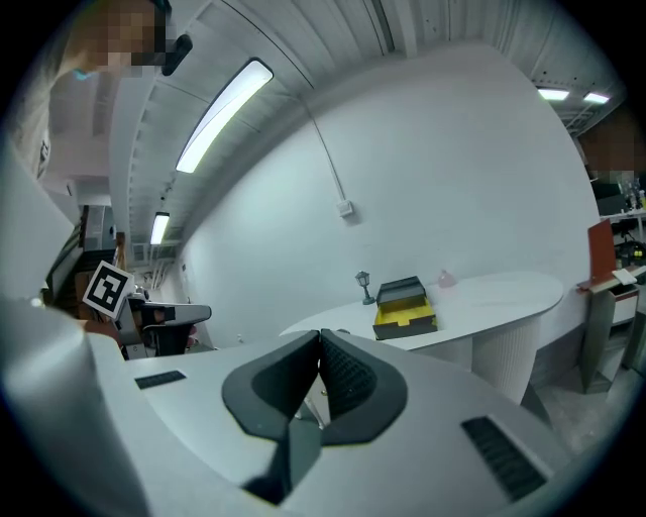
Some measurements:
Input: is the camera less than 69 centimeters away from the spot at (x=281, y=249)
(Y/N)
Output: N
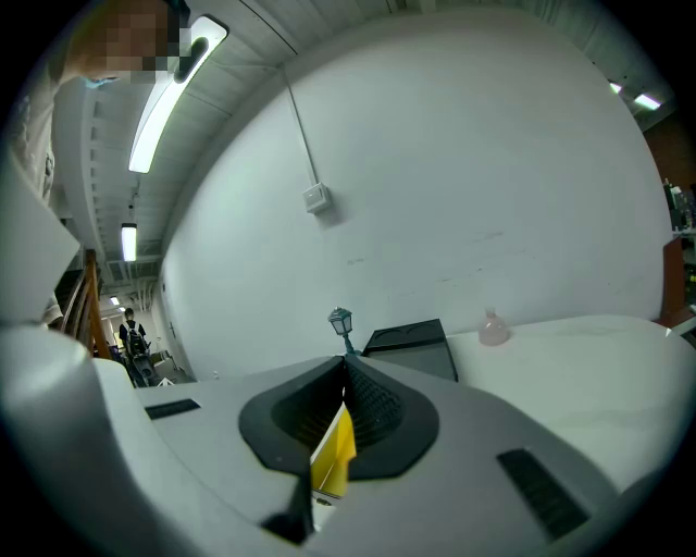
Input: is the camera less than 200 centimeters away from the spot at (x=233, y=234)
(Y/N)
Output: Y
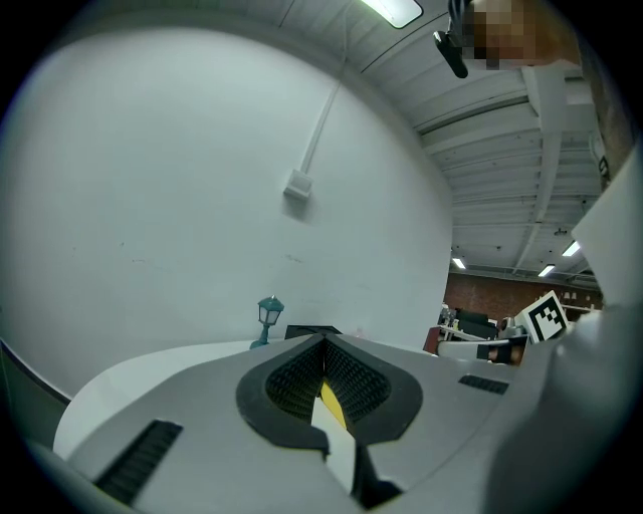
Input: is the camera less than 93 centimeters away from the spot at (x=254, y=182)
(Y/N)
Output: Y
